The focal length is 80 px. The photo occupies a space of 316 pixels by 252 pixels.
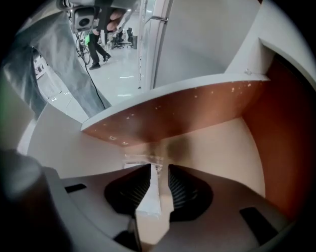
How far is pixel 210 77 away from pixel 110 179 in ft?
0.398

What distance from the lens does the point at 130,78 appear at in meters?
0.688

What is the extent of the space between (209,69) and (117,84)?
0.846m

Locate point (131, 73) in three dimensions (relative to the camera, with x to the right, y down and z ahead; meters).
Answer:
(-0.270, -0.541, 0.676)

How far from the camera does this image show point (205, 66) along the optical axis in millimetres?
311

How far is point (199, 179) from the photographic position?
53 millimetres

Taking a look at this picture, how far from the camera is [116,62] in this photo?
24.41 inches

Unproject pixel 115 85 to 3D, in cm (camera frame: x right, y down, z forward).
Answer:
(-47.3, -45.2, 72.3)

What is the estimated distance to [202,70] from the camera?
1.083ft

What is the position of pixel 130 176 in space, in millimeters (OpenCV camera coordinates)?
(-27, 50, 65)

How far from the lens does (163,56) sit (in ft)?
0.893

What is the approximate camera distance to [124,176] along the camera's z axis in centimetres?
6.0

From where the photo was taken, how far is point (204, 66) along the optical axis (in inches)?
12.35

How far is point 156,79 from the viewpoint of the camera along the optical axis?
0.350 metres
